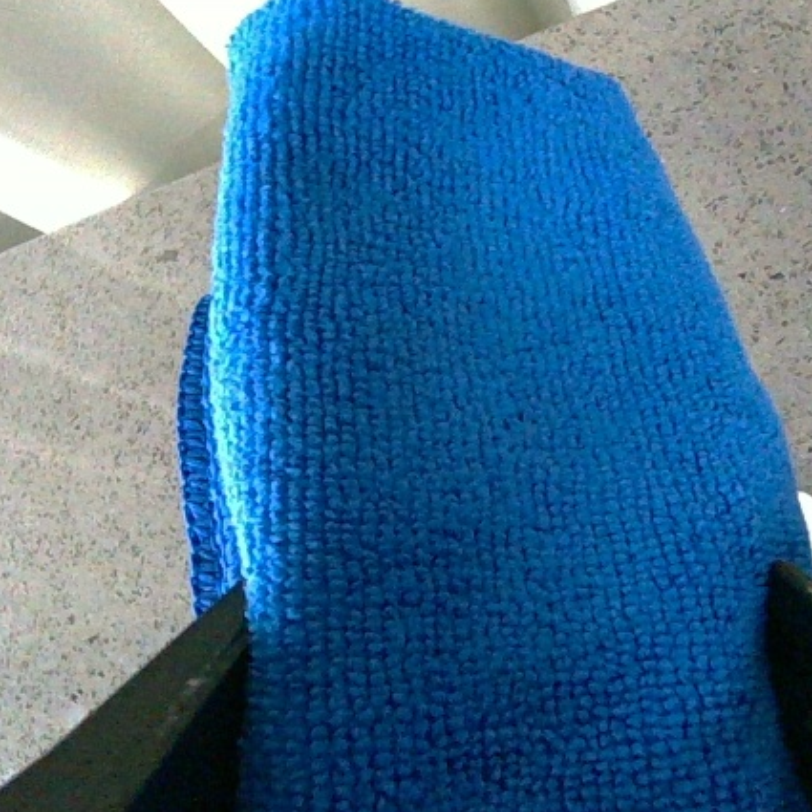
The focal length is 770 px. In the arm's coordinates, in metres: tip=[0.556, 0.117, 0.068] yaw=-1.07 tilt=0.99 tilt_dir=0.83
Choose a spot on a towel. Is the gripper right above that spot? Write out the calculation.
Towel: pixel (467, 457)
Going straight down, the gripper lands at: (512, 590)
Offset right in the image ≈ 0.001 m
Offset up in the image ≈ 0.012 m
Image right, in the arm's axes = (cos(yaw), sin(yaw)) = (cos(-1.07), sin(-1.07)) = (0.480, -0.877)
Image up, in the arm's axes = (-sin(yaw), cos(yaw)) = (0.877, 0.480)
Move = offset right × image right + offset up × image up = 0.001 × (0.480, -0.877) + 0.012 × (0.877, 0.480) = (0.011, 0.005) m
Target = tip + move = (0.556, 0.117) + (0.011, 0.005) = (0.567, 0.122) m
Length of the move = √(0.011² + 0.005²) = 0.012 m
Lined up (within 0.02 m)? 0.012 < 0.02, so yes
